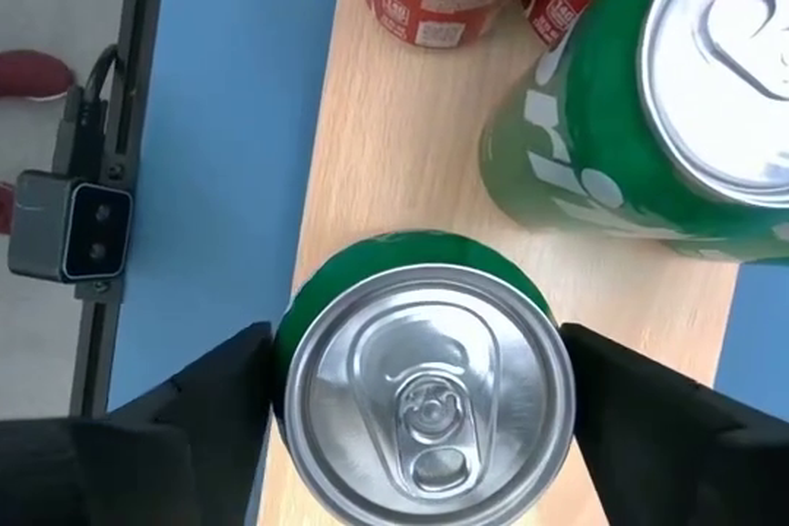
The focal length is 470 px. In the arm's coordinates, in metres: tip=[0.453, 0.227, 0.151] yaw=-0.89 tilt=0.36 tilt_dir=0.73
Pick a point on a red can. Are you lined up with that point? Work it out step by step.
Red can: at (431, 22)
Where the gripper would land: (424, 345)
Offset right in the image ≈ 0.007 m
Offset up in the image ≈ 0.102 m
Image right, in the arm's axes = (cos(yaw), sin(yaw)) = (cos(-0.89), sin(-0.89)) = (0.629, -0.777)
Image up, in the arm's axes = (-sin(yaw), cos(yaw)) = (0.777, 0.629)
Move = offset right × image right + offset up × image up = 0.007 × (0.629, -0.777) + 0.102 × (0.777, 0.629) = (0.084, 0.059) m
Target = tip + move = (0.453, 0.227) + (0.084, 0.059) = (0.537, 0.286) m
Length of the move = √(0.084² + 0.059²) = 0.103 m
Lined up (within 0.02 m)? 0.103 ≥ 0.02, so no
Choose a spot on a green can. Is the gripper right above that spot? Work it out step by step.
Green can: at (661, 133)
Where the gripper would land: (424, 345)
Offset right in the image ≈ 0.040 m
Offset up in the image ≈ 0.041 m
Image right, in the arm's axes = (cos(yaw), sin(yaw)) = (cos(-0.89), sin(-0.89)) = (0.629, -0.777)
Image up, in the arm's axes = (-sin(yaw), cos(yaw)) = (0.777, 0.629)
Move = offset right × image right + offset up × image up = 0.040 × (0.629, -0.777) + 0.041 × (0.777, 0.629) = (0.057, -0.005) m
Target = tip + move = (0.453, 0.227) + (0.057, -0.005) = (0.510, 0.222) m
Length of the move = √(0.057² + (-0.005)²) = 0.057 m
Lined up (within 0.02 m)? 0.057 ≥ 0.02, so no
